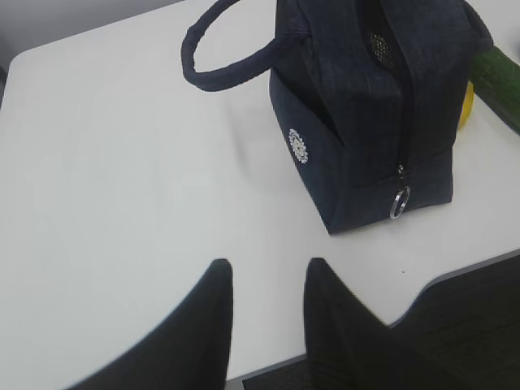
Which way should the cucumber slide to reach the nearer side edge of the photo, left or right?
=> Right.
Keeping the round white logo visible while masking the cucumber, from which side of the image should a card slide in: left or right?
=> Right.
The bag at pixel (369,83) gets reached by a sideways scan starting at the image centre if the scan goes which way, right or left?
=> Right.
